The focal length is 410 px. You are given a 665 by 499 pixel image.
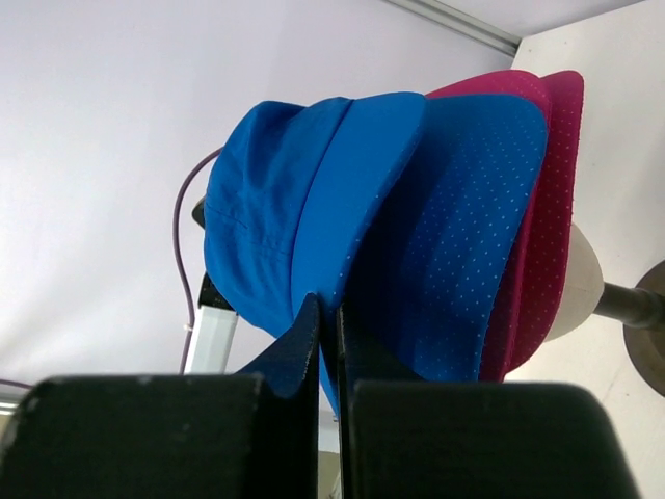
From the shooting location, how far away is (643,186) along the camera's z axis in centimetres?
48.1

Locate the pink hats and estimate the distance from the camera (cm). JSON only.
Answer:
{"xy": [556, 187], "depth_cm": 13.7}

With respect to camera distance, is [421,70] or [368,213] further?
[421,70]

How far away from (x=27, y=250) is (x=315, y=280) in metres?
0.892

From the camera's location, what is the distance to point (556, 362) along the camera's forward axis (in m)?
0.542

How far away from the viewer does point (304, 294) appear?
0.152 m

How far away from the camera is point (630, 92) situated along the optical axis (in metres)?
0.529

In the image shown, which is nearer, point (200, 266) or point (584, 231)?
point (584, 231)

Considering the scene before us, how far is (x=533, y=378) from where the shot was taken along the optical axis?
0.572 m

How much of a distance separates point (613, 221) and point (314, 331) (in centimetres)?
54.0

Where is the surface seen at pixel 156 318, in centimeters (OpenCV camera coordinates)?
(-39.9, 14.7, 89.1)

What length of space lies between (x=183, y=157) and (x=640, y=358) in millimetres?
786

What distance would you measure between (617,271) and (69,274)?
0.955 m

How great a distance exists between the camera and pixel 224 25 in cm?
74.1

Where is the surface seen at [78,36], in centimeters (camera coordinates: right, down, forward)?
(-45.4, -37.7, 70.5)

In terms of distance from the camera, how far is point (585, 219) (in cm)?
55.0

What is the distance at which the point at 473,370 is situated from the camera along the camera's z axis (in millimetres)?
121
